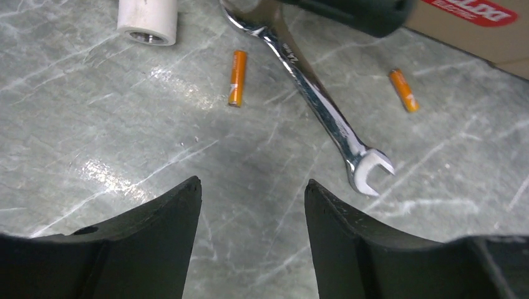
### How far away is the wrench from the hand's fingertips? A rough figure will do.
Roughly 137 millimeters.

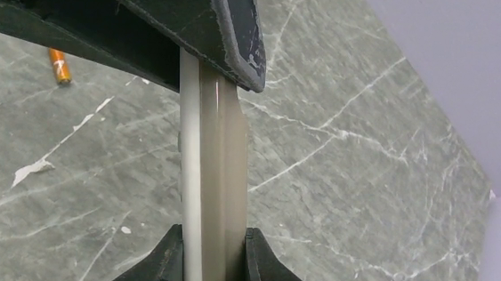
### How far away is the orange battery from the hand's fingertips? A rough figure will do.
Roughly 234 millimeters.

